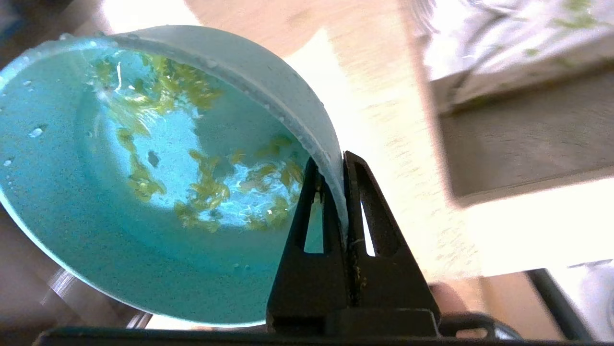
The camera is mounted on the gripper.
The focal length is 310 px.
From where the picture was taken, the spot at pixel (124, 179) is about 157 millimeters away.
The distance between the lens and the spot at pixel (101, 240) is 152 millimeters.
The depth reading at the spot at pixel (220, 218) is 172 millimeters.
